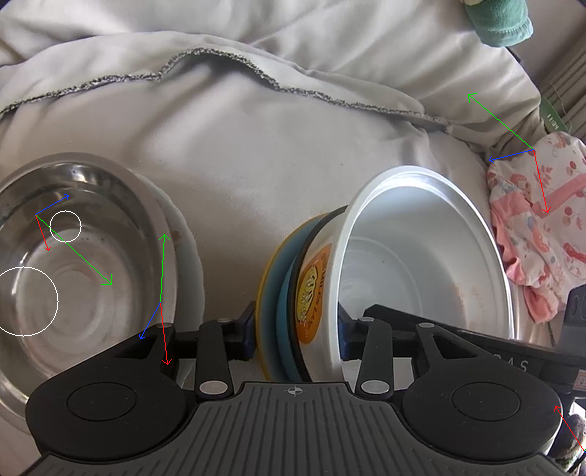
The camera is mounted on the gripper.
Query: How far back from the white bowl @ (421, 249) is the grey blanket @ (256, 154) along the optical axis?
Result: That's about 9.1 centimetres.
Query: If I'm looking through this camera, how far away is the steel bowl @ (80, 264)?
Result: Approximately 15.2 centimetres.
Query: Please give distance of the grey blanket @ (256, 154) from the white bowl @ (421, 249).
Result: Looks like 17.8 centimetres.
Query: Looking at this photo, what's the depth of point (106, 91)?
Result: Roughly 22.9 centimetres.
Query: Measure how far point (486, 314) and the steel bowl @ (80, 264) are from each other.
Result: That's roughly 28.1 centimetres.
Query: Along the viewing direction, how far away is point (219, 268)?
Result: I'd estimate 19.9 centimetres.
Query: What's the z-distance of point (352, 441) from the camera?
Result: Looks like 4.2 centimetres.
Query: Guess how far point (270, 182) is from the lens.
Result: Roughly 25.1 centimetres.
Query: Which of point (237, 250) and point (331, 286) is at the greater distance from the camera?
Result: The farther one is point (237, 250).
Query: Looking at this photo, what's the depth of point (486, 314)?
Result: Maybe 14.4 centimetres.
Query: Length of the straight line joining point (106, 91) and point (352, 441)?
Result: Close to 36.6 centimetres.
